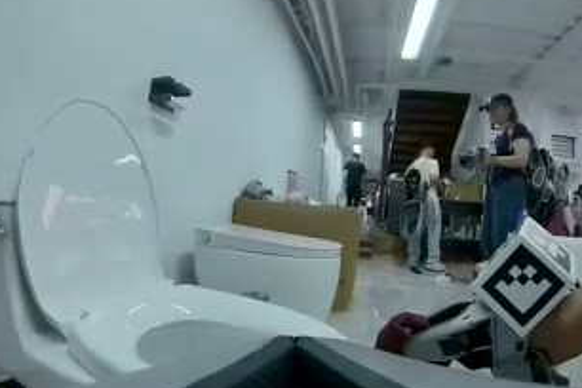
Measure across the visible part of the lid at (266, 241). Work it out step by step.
True span ≈ 65.9 cm
Opposite edges: (196, 233), (341, 250)
Span in the image = √((341 - 196)² + (250 - 233)²) = 146 px
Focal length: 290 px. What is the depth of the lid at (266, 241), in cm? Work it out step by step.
Distance = focal length × true span / span in the image = 290 × 65.9 / 146 = 130.9 cm
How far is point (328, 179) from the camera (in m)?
5.175
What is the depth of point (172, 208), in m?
1.300
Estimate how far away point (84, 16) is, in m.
0.712
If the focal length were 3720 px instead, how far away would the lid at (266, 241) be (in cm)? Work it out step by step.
Distance = focal length × true span / span in the image = 3720 × 65.9 / 146 = 1679.1 cm
